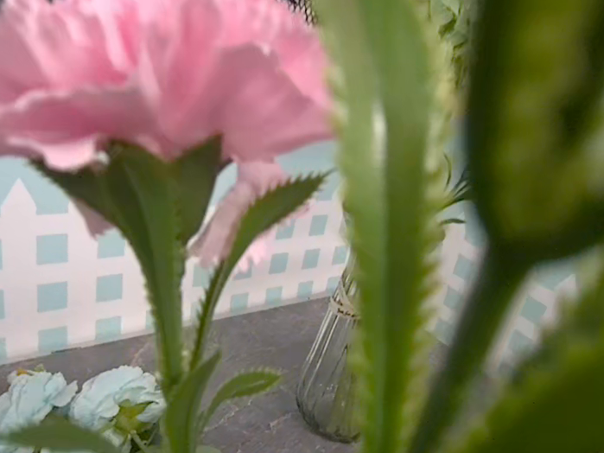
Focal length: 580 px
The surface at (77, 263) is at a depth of 25.1 inches.
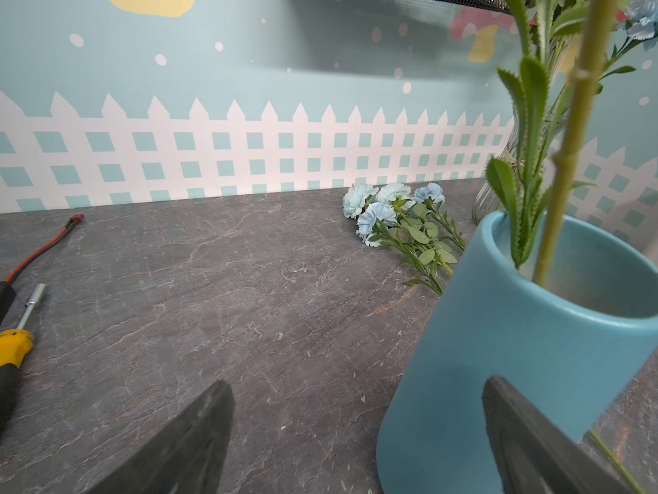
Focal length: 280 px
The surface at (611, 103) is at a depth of 21.6 inches.
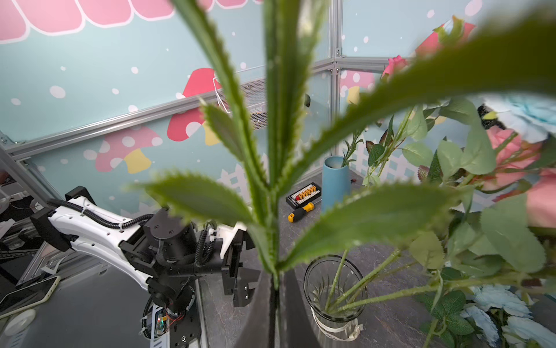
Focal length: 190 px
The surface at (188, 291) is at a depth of 20.1 inches.
